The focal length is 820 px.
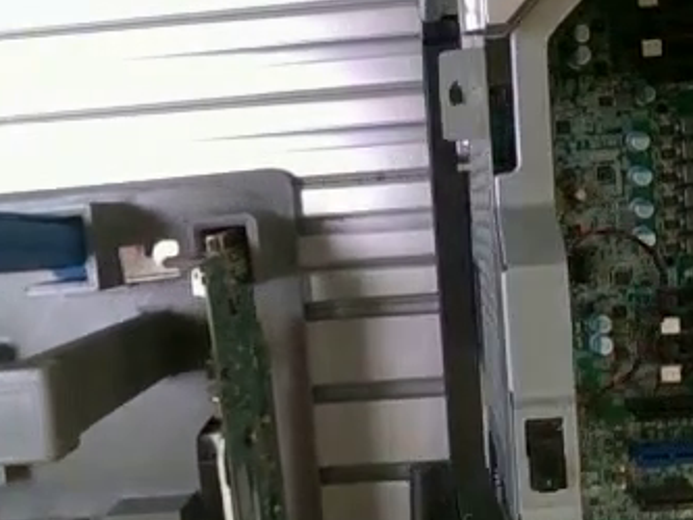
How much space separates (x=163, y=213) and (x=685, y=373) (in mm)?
245

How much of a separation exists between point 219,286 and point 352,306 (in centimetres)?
9.0

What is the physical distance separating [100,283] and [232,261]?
0.206 ft

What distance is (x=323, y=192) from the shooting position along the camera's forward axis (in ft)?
1.26

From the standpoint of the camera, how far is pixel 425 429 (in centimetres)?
38.3

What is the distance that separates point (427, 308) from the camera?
38.1 centimetres

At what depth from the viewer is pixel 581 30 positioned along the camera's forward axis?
339 mm

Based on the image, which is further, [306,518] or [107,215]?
[306,518]

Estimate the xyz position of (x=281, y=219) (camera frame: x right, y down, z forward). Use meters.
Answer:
(-0.029, -0.019, 0.380)

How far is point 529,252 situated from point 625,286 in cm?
16.1

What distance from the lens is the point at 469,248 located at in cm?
36.0

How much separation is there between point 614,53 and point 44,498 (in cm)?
33.3

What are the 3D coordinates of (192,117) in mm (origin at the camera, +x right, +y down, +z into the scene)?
(-72, -67, 388)

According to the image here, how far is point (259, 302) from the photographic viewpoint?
382 millimetres

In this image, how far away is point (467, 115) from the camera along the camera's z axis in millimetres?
222

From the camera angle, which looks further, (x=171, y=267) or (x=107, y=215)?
(x=171, y=267)

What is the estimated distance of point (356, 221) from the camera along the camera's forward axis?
38.3 centimetres

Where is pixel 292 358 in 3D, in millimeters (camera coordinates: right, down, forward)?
(-25, 46, 385)

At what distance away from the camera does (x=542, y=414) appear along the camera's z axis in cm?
21.0

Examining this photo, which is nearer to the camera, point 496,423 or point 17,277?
point 496,423

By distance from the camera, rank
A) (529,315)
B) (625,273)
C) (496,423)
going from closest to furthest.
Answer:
(529,315) → (496,423) → (625,273)

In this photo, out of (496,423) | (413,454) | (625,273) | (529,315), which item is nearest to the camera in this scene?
(529,315)

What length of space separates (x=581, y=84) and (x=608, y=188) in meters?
0.05
